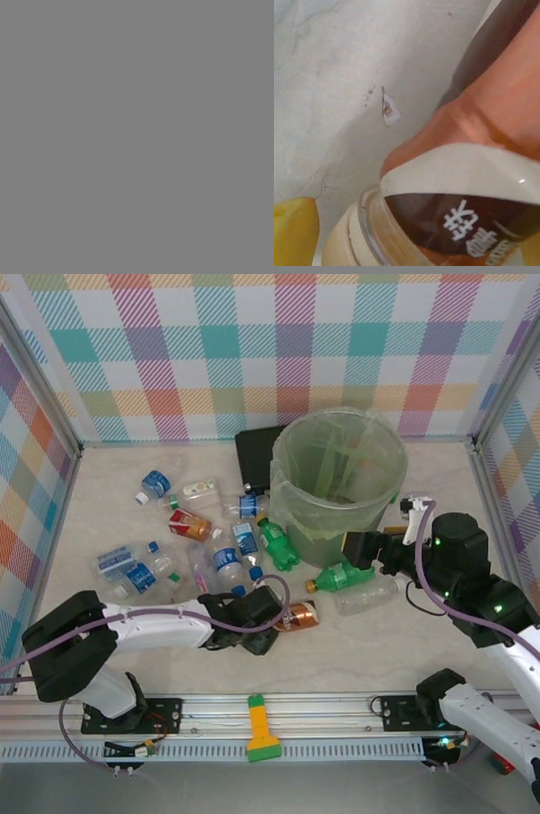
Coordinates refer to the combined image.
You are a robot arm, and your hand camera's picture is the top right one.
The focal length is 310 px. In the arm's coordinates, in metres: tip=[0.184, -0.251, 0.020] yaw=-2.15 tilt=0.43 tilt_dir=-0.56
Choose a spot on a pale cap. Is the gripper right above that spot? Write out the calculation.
Pale cap: pixel (348, 254)
Spot straight below the gripper: (416, 214)
Gap right in the image: about -0.017 m
Gap up in the image: about -0.003 m
Image right, in the arm's axes = (cos(yaw), sin(yaw)) = (cos(-2.15), sin(-2.15)) = (-0.547, -0.837)
Image up, in the arm's axes = (-sin(yaw), cos(yaw)) = (0.837, -0.547)
Move = gap right * image right + gap up * image up = -0.017 * (-0.547, -0.837) + (-0.003) * (0.837, -0.547) = (0.007, 0.016) m
Goal = tip + move = (0.184, -0.251) + (0.007, 0.016) = (0.191, -0.235) m
Length of the move = sqrt(0.007^2 + 0.016^2) = 0.017 m
Lined up (within 0.02 m)? 0.017 < 0.02, so yes
